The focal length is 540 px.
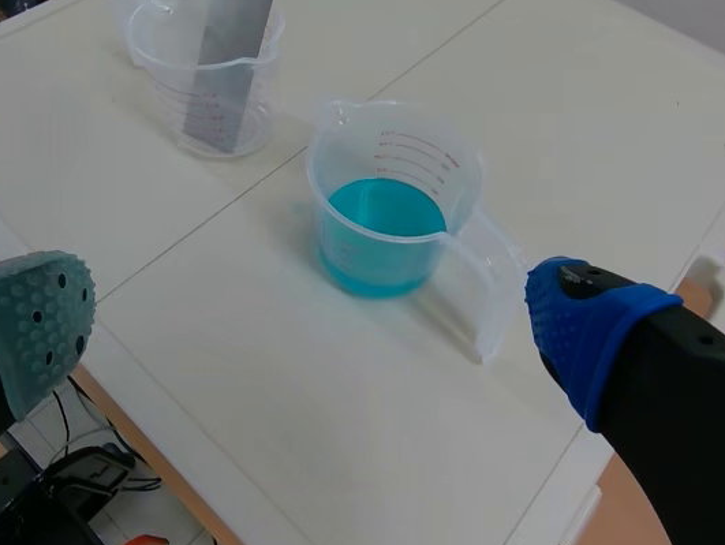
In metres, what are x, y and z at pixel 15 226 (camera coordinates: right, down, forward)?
(-0.222, -0.030, 0.337)

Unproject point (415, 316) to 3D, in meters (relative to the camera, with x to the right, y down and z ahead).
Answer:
(0.032, 0.026, 0.326)

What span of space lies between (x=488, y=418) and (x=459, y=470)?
3.4 centimetres

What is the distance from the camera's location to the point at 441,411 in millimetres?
298

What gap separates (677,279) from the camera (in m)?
0.355

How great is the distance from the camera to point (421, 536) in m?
0.266

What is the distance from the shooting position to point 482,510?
0.899 ft

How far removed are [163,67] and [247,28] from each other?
0.069 metres

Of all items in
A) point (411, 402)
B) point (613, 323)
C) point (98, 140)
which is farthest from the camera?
point (98, 140)

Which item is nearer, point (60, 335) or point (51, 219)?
point (60, 335)

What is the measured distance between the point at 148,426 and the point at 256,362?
65 mm

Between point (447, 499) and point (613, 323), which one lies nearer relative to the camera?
point (613, 323)

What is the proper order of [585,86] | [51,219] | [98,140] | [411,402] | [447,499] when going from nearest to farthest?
[447,499] → [411,402] → [51,219] → [98,140] → [585,86]

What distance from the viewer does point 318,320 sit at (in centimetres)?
32.0

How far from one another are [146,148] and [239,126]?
0.077m

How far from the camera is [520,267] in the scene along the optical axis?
26.6 cm

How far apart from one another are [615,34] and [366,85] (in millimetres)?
246

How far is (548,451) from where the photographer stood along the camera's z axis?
0.292 metres

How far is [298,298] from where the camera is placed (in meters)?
0.327

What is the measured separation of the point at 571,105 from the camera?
0.431 metres

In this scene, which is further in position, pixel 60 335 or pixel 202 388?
pixel 202 388

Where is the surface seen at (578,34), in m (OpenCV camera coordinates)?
(0.196, -0.216, 0.478)

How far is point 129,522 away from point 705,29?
1290 mm
